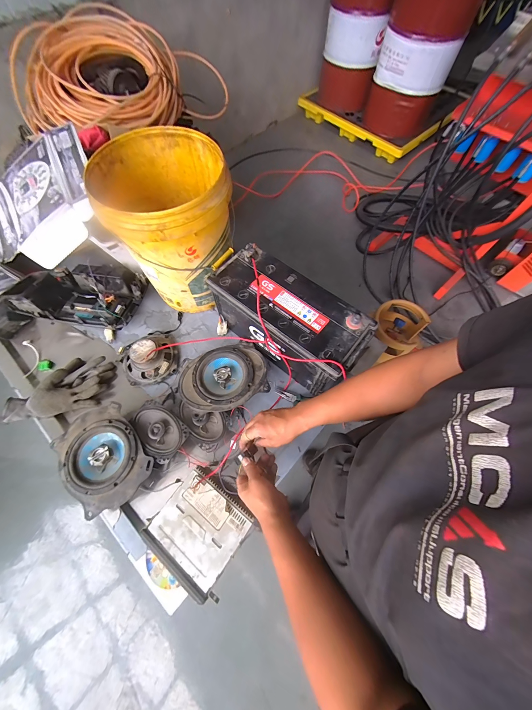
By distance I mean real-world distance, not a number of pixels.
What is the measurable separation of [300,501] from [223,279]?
3.434ft

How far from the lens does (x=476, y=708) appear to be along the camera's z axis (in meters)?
0.153

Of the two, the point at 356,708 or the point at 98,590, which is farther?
the point at 98,590

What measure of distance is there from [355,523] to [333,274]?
1.424 m

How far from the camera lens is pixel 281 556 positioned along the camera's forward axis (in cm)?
39.8

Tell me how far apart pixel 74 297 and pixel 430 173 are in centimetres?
125.1

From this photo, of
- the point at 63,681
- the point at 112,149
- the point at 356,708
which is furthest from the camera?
the point at 63,681

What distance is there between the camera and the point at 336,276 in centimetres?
152.7

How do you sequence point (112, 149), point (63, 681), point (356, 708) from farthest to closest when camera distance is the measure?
point (63, 681) → point (112, 149) → point (356, 708)

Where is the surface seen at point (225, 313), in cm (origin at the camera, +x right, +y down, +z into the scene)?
(-11.1, -11.5, 71.2)

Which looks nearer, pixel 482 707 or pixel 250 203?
pixel 482 707

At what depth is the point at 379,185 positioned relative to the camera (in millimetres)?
1373

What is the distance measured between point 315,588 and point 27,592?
1650mm

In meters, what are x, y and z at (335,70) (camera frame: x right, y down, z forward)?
(0.269, -1.096, 0.990)

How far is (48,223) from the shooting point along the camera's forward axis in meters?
0.678

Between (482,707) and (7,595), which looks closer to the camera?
(482,707)

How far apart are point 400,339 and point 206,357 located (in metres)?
0.626

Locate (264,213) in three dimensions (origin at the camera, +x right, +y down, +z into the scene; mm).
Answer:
(-11, -916, 1658)

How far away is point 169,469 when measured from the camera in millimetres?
656

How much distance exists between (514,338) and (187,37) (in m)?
1.661

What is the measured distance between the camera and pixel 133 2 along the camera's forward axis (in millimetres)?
957

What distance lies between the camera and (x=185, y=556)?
0.526 m

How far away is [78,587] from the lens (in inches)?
48.00
